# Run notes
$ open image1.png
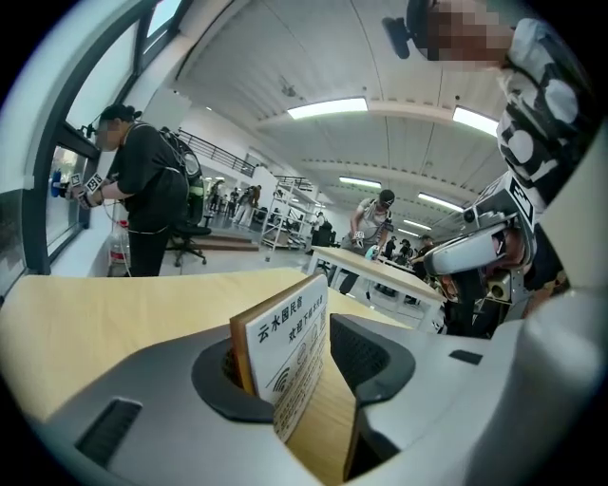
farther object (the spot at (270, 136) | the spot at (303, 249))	The spot at (303, 249)
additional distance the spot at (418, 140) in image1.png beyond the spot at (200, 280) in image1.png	1.45 m
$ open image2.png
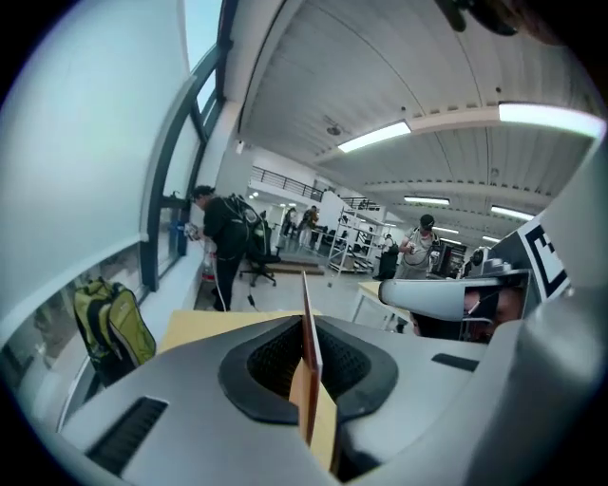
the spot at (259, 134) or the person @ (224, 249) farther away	The spot at (259, 134)
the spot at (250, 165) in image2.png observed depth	1.77 m
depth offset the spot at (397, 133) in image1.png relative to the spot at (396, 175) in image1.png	-1.09 m
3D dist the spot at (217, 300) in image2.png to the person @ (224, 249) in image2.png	0.54 m
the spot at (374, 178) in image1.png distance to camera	3.46 m
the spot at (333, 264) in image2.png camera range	4.22 m
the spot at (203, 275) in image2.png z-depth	1.60 m
